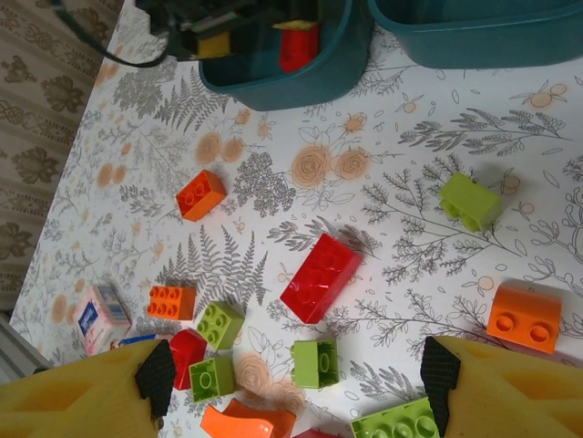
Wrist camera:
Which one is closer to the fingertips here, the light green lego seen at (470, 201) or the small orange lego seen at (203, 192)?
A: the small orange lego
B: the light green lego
B: the light green lego
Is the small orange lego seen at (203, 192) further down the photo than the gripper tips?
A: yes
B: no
B: no
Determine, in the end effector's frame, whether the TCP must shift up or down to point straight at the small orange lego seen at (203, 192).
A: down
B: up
A: down
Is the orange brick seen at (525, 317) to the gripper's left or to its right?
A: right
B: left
A: right
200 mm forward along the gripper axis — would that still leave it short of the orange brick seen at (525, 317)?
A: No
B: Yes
A: No
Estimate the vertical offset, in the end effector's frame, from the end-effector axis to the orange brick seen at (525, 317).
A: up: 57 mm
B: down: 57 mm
B: down: 57 mm
